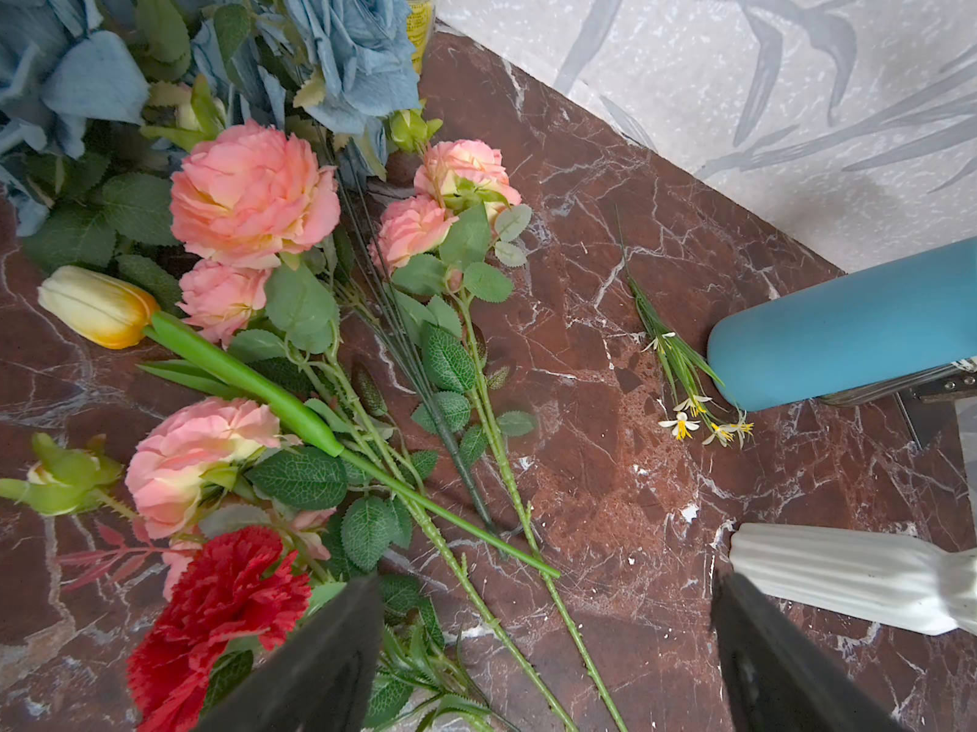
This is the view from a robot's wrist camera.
Would it be wrong to say the gripper is to the left of the red flower @ x=230, y=603 in the wrist camera image?

yes

If the red flower @ x=230, y=603 and the blue cylinder vase @ x=906, y=316 were towed in a line straight toward the camera, would the blue cylinder vase @ x=906, y=316 be in front?

no

Would the camera flash's light be weaker by the time it reached the white ribbed vase @ x=894, y=581 than at the red flower @ x=230, y=603?

yes

If this photo were cropped to just its left half, would most of the red flower @ x=230, y=603 survive the crop?

yes

Viewing this photo on a small screen that starts at the top and scrolls down, which of the red flower @ x=230, y=603 or the blue cylinder vase @ x=906, y=316 comes into view last?

the red flower

Is the right half of the image free of the blue cylinder vase @ x=906, y=316?

no

